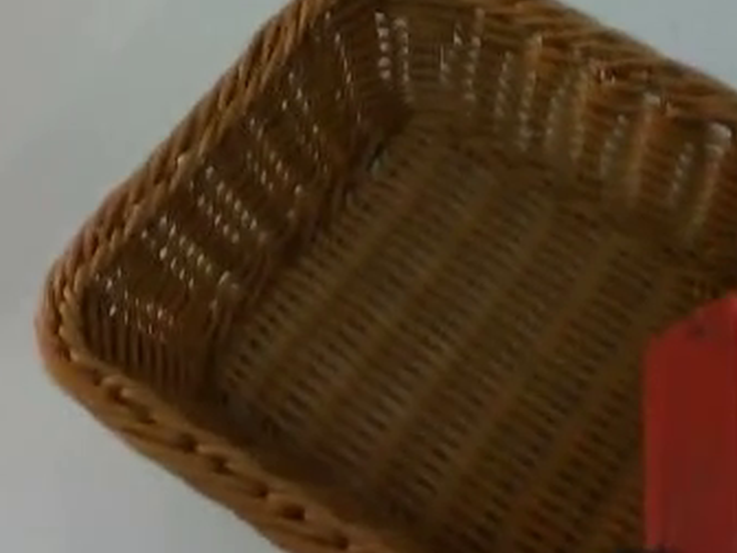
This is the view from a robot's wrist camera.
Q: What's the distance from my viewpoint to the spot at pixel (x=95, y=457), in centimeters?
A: 44.1 cm
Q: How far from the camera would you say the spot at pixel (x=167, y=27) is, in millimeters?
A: 528 mm
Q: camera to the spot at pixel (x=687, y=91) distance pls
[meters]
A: 0.420 m
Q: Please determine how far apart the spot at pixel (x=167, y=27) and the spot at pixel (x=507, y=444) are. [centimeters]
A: 22.0 cm
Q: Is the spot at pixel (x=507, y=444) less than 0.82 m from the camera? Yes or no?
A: Yes
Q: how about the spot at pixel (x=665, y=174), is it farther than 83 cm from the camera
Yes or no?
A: No
